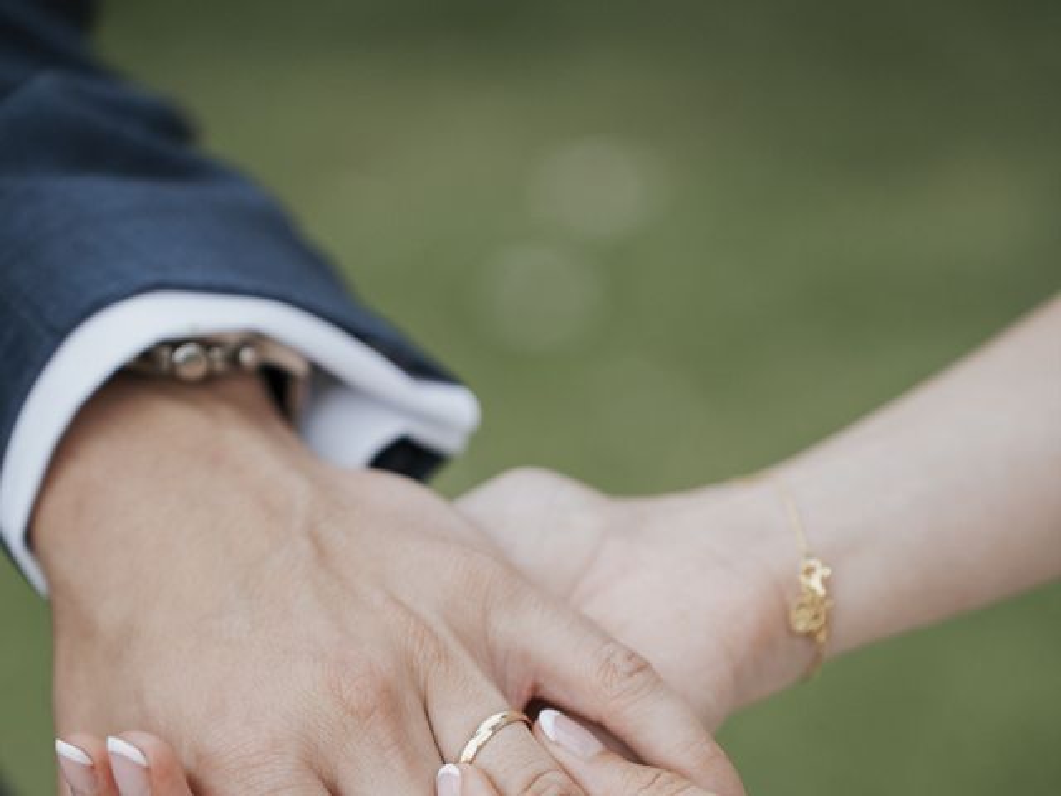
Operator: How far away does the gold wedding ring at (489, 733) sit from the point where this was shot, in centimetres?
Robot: 53.5cm
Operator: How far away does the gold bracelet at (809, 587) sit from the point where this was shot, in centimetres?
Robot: 60.9cm
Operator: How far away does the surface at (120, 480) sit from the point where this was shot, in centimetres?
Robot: 57.7cm
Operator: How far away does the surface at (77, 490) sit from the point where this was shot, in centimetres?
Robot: 57.7cm
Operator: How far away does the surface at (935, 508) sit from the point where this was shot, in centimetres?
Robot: 61.5cm
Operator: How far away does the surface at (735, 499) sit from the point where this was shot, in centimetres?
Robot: 63.1cm
